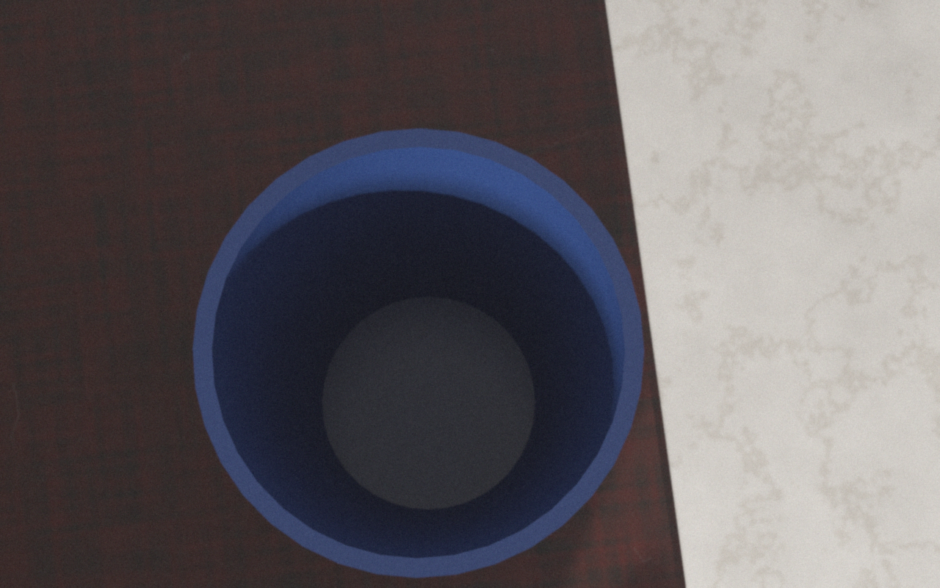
What is the depth value of the cup at [418, 353] in millimetres?
Answer: about 433 millimetres
distance camera the surface at [391, 581]
Measure in millimetres.
Answer: about 431 millimetres
How far does the surface at [201, 337] lie from the point of view of this shot in millimetres?
Answer: about 331 millimetres
Which object lies further away from the lens, the surface at [904, 49] or the surface at [95, 395]?
Answer: the surface at [904, 49]
distance camera the surface at [483, 206]
Measure in millimetres.
Answer: about 361 millimetres
What's the camera depth reading for the surface at [510, 144] in millimetres?
Answer: about 443 millimetres
What is the direct line distance between the surface at [95, 395] and the cup at [418, 353] in millimetres?
Answer: about 68 millimetres
How far is the surface at [47, 26] from me, looking through this camera in millimetres?
Answer: about 446 millimetres
